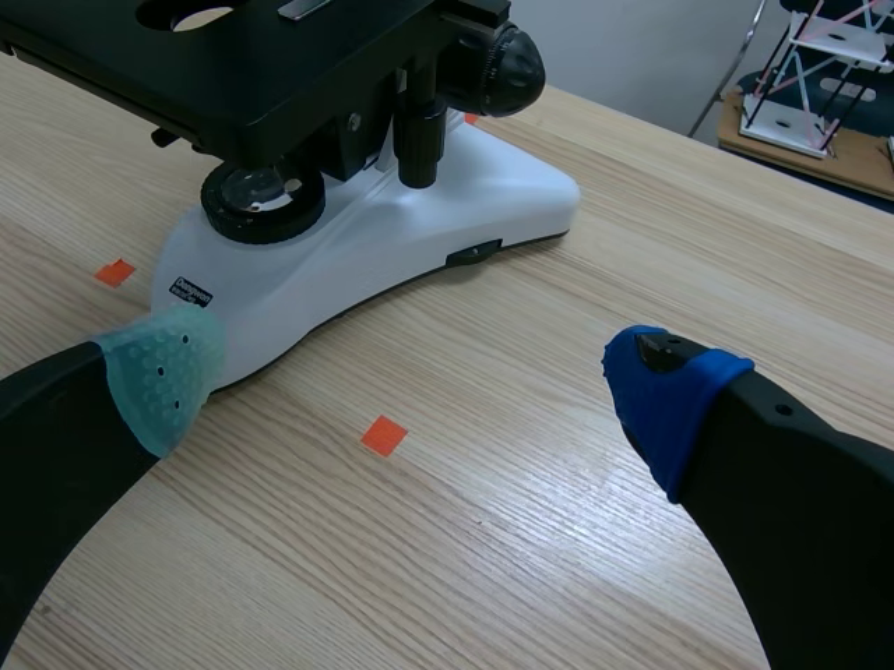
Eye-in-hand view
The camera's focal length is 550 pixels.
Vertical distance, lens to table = 28.7 cm
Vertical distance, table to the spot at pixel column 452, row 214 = 4.9 cm
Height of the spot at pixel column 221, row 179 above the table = 8.6 cm
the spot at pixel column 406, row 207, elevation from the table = 6.0 cm
